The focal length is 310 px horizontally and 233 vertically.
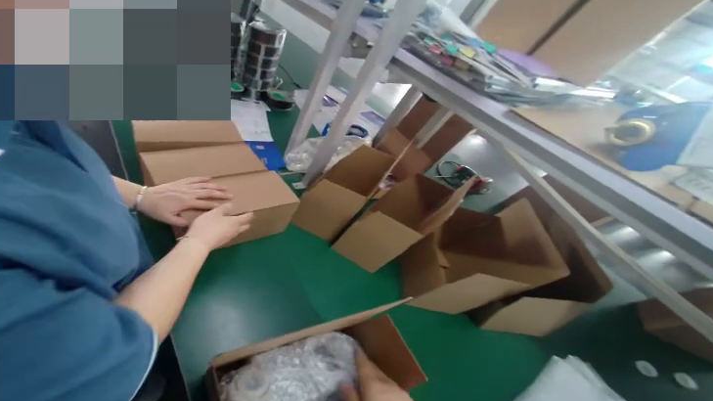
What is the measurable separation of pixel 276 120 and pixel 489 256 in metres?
0.867

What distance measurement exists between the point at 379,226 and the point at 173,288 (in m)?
0.367

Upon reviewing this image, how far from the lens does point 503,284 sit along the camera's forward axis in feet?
1.962

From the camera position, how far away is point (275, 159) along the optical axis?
2.860 ft

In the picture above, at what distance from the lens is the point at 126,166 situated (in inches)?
25.75

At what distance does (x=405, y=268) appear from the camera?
0.702 m

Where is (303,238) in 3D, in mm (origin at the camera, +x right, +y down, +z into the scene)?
(-124, 116, 691)

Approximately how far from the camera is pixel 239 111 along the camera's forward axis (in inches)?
40.75

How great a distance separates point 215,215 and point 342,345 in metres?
0.307

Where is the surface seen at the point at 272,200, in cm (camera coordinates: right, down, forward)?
(-16.1, -0.1, 56.3)

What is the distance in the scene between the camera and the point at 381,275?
2.316 feet

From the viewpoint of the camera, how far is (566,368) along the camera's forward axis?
68.2 cm

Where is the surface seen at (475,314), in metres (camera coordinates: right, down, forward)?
(0.250, 0.328, 0.709)

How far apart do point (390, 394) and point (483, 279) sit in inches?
12.47

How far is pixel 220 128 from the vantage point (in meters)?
0.644

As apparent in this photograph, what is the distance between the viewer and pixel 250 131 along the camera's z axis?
0.953 meters
